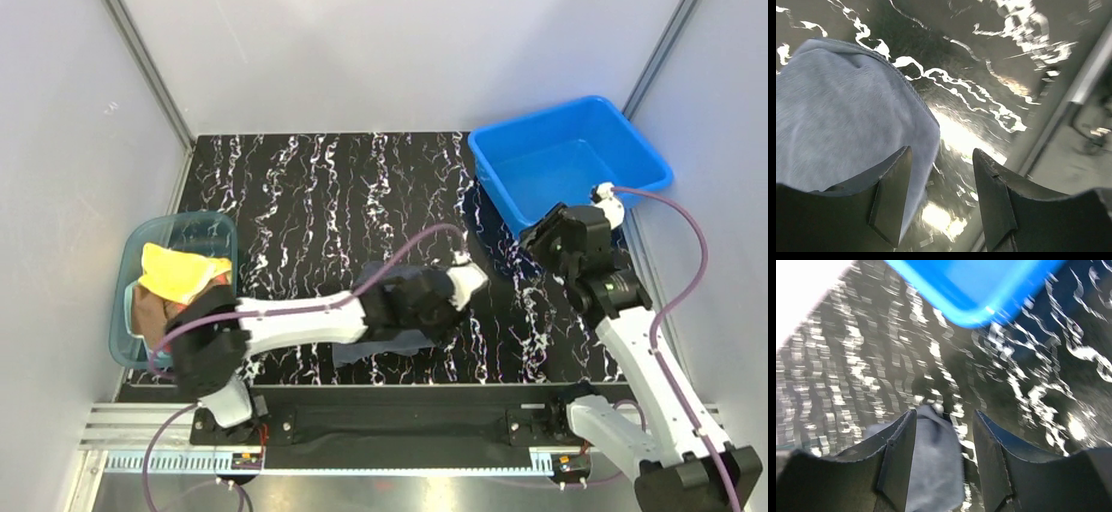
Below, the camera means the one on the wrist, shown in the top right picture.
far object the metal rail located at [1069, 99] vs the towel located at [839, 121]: metal rail
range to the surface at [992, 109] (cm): 26
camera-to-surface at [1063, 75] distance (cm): 27
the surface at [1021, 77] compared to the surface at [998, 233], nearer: surface at [998, 233]
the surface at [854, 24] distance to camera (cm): 24
